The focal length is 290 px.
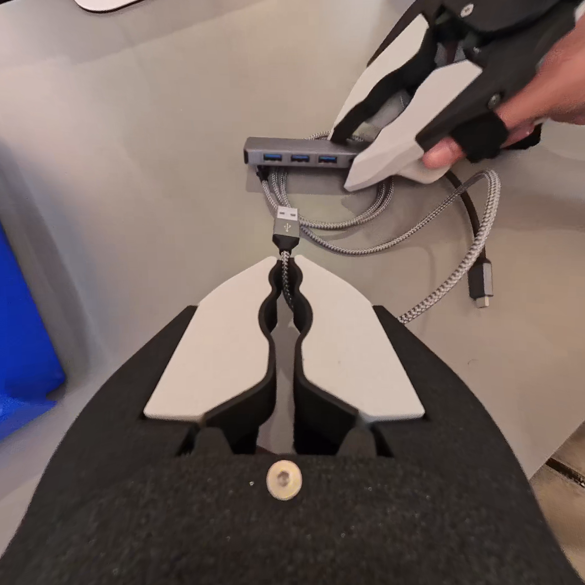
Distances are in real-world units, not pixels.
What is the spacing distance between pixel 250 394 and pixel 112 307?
159mm

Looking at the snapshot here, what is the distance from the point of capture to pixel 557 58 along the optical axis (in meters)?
0.144

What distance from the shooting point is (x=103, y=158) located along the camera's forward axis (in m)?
0.220

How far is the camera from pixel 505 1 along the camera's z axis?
133 mm

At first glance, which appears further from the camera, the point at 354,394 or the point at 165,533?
the point at 354,394

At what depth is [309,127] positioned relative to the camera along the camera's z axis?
235 millimetres

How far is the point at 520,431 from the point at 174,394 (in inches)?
7.70

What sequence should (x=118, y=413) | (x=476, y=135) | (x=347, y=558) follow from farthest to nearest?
1. (x=476, y=135)
2. (x=118, y=413)
3. (x=347, y=558)

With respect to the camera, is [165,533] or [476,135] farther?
[476,135]

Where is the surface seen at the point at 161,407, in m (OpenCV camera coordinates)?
(-0.030, 0.026, 0.065)

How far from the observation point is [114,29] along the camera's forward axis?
26.7 cm

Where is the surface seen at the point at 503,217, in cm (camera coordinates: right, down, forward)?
(15.7, -5.6, 21.3)

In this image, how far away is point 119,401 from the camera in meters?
0.066

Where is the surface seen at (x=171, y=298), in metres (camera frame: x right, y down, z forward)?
(-0.080, 0.004, 0.188)

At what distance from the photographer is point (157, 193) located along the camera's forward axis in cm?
21.2

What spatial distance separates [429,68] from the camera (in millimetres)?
178

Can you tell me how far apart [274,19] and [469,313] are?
12.98 inches

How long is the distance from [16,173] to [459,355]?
34.3 centimetres

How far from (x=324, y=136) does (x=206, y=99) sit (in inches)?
4.29

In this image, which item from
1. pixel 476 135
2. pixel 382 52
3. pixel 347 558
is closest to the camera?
pixel 347 558

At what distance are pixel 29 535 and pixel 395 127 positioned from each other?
212 mm

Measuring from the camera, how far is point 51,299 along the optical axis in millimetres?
185

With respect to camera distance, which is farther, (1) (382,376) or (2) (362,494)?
(1) (382,376)
